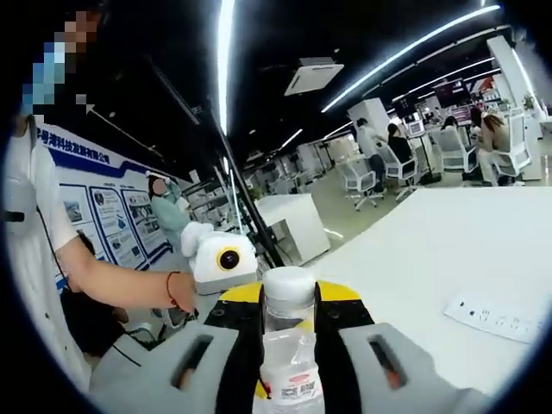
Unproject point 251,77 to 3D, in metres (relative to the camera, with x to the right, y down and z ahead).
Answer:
(-0.558, -1.997, 2.425)

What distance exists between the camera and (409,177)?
2.275 meters

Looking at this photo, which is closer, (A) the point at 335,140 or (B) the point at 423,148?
(B) the point at 423,148

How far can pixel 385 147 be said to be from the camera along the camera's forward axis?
2.426 m

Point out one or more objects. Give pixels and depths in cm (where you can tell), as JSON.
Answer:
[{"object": "cap", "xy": [289, 286], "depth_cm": 9.7}, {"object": "table", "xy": [430, 250], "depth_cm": 36.1}, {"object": "power strip", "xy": [500, 316]}]

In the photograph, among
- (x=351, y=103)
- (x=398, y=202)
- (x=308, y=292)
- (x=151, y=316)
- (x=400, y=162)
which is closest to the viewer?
(x=308, y=292)

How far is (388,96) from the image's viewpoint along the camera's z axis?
434.9 centimetres

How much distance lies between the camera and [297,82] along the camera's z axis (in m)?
2.662

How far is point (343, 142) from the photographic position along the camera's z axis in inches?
198.02

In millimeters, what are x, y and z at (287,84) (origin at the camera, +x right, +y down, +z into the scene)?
(31, -2038, 2753)

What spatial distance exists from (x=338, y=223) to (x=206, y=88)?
3.014m

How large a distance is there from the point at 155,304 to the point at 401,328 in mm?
431

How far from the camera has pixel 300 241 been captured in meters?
2.062

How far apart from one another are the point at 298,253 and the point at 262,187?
10.545 feet

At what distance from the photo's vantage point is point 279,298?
0.322 feet

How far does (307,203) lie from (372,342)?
6.609ft

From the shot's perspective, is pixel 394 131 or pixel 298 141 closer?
pixel 394 131

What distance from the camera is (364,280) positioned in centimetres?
40.8
